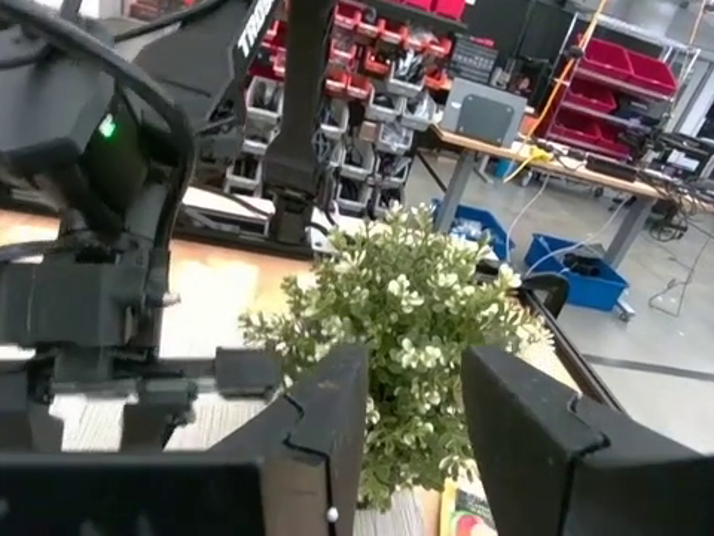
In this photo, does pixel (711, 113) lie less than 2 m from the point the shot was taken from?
Nope.
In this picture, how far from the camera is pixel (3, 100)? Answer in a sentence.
In this image, the depth of pixel (3, 100) is roughly 0.18 m.
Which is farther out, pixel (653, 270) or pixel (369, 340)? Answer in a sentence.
Of the pair pixel (653, 270) and pixel (369, 340), the one farther out is pixel (653, 270).
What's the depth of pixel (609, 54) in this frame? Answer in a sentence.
The camera is separated from pixel (609, 54) by 4.06 m.
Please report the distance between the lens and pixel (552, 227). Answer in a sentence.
The distance from the camera to pixel (552, 227) is 3.43 m.
